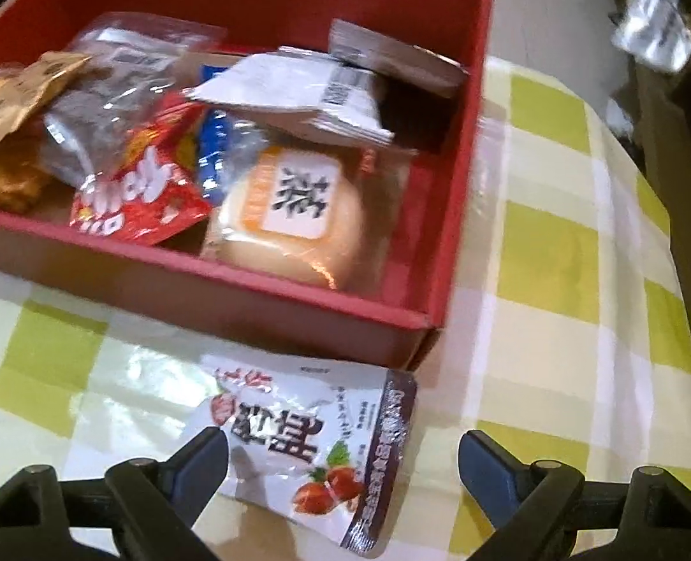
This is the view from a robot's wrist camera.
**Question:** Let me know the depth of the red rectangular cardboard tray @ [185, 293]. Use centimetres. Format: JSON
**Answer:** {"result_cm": 15.0}

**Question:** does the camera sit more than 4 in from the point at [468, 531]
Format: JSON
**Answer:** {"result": true}

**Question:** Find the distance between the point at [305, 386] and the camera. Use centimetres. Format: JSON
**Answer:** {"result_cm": 16.8}

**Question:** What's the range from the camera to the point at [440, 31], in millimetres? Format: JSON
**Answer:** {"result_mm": 226}

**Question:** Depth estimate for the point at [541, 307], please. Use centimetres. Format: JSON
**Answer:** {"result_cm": 20.3}

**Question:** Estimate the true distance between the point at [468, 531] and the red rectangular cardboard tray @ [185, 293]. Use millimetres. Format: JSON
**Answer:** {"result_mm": 139}

